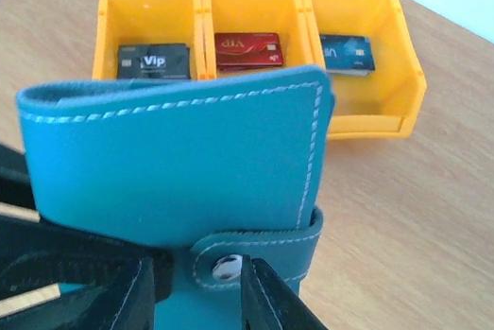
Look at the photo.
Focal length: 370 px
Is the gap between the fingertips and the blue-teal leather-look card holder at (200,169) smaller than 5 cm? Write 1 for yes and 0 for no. 1
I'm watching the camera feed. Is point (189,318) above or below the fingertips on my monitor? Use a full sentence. In the image, point (189,318) is below the fingertips.
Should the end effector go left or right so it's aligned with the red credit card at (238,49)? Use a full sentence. Compared with the jaws, the red credit card at (238,49) is off to the right.
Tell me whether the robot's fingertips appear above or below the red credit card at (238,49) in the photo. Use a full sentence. The robot's fingertips appear below the red credit card at (238,49) in the photo.
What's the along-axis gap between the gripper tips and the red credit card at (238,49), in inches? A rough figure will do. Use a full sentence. Along the gripper's pointing direction, the red credit card at (238,49) lies ahead of the fingertips by 17 in.
